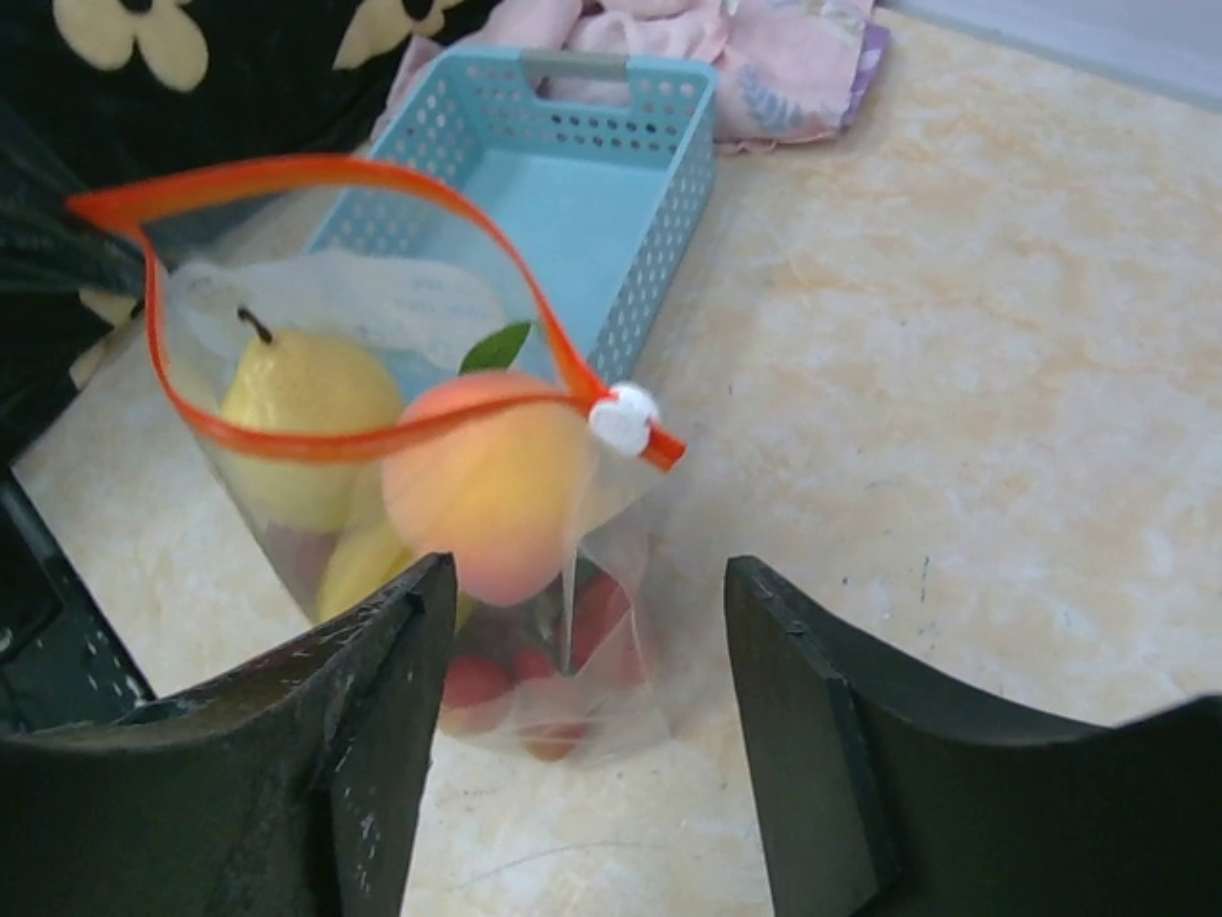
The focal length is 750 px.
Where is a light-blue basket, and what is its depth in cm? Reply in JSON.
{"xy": [596, 190], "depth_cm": 54.3}
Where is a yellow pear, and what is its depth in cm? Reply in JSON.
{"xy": [298, 381], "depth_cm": 27.0}
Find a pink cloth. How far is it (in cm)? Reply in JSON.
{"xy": [795, 62], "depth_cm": 51.4}
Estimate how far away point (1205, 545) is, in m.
0.358
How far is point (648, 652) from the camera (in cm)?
38.9
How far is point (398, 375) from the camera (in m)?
0.283
